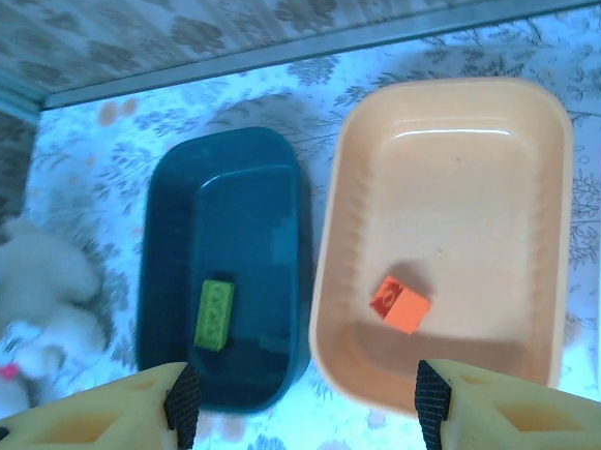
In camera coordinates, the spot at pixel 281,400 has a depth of 14.6 inches.
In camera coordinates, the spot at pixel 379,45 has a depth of 16.1 inches.
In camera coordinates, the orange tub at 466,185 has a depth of 13.3 inches.
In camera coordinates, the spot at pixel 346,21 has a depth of 17.1 inches.
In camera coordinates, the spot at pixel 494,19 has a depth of 14.5 inches.
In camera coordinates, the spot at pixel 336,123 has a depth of 16.0 inches.
